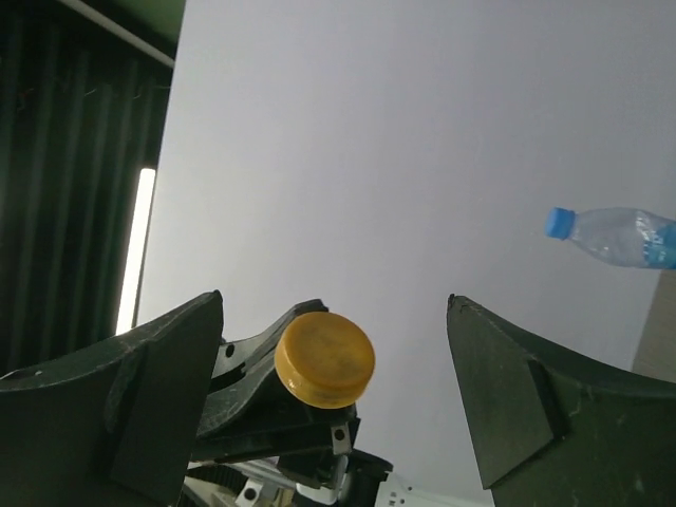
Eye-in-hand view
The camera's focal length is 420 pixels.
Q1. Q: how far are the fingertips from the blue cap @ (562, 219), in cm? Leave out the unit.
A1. 36.5

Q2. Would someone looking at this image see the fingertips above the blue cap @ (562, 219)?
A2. no

